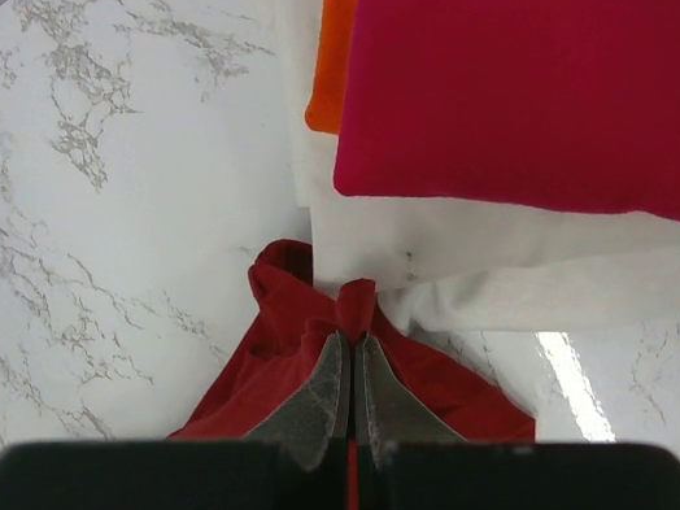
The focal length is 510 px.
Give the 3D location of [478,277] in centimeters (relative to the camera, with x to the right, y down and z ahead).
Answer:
(5.9, 1.0, 21.4)

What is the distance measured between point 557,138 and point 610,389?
0.562 ft

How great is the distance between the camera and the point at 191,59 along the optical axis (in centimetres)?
30.1

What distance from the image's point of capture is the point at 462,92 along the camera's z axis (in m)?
0.126

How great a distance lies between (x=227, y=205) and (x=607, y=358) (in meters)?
0.217

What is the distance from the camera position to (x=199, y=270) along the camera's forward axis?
30.1 centimetres

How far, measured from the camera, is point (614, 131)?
0.114 metres

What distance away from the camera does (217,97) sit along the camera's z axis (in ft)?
0.971

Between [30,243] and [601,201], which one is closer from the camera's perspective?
[601,201]

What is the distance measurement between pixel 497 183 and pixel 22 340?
1.100 ft

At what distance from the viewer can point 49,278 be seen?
1.088 feet

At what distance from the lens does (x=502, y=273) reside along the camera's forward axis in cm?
20.7

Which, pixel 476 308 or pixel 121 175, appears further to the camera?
pixel 121 175

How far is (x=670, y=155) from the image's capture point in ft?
0.363

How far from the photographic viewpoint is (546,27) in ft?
0.388

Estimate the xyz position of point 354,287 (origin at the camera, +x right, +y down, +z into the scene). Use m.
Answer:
(0.005, 0.010, 0.153)

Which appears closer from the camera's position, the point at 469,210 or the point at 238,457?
the point at 238,457

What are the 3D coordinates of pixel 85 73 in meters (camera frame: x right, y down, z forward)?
(-0.157, -0.112, 0.322)

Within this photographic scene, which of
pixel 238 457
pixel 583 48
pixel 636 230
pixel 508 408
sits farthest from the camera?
pixel 508 408

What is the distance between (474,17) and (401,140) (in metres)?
0.034

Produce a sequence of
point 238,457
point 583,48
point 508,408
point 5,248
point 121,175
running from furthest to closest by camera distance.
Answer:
point 5,248 > point 121,175 > point 508,408 > point 583,48 > point 238,457

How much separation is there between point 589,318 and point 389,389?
0.135 metres

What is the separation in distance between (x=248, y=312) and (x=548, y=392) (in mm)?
167
